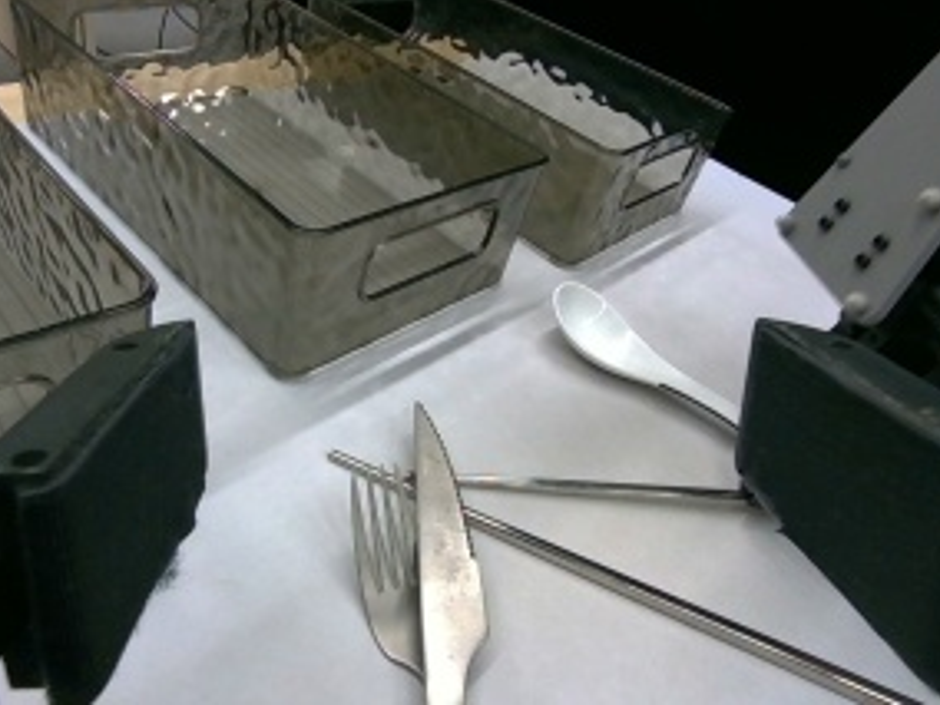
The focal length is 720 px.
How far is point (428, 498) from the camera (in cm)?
25.4
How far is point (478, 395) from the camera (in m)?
0.319
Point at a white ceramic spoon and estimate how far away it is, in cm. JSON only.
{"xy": [600, 332], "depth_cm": 35.3}
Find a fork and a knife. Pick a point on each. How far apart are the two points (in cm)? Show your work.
Fork: pixel (385, 514), depth: about 25.9 cm
Knife: pixel (448, 570), depth: about 23.4 cm
Difference across the image: about 2.4 cm
Depth difference = 25.9 - 23.4 = 2.5 cm
Straight-line distance = sqrt(difference across the image^2 + depth difference^2) = sqrt(2.4^2 + 2.5^2) = 3.5 cm
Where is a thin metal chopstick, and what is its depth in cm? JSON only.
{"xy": [756, 643], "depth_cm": 24.7}
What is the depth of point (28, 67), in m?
0.385
